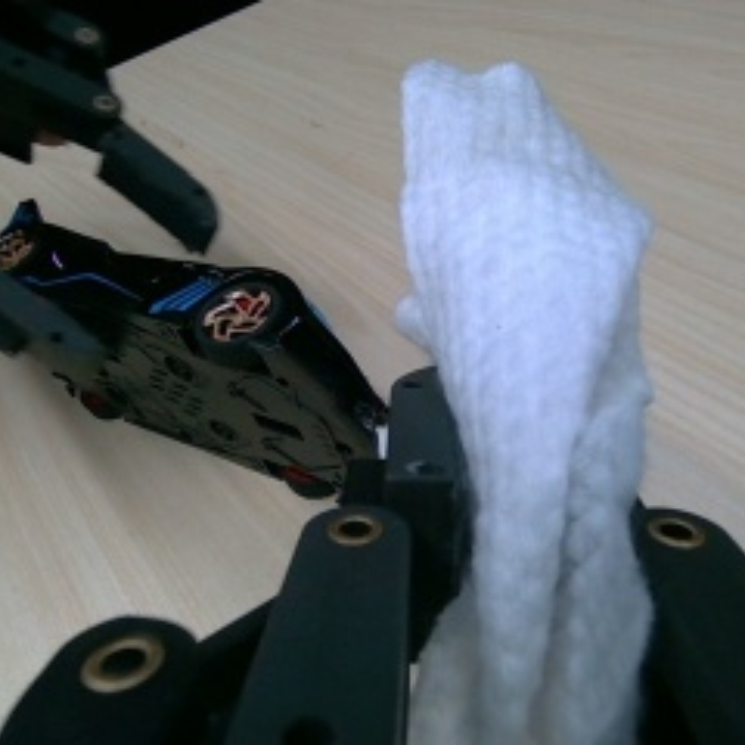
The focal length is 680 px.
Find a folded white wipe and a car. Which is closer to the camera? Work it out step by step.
Folded white wipe: at (529, 265), depth ~ 8.6 cm
Car: at (203, 358), depth ~ 15.9 cm
Depths: 8.6 < 15.9
Closer: folded white wipe
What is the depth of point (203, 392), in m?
0.175
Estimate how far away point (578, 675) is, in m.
0.065
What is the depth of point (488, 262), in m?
0.087
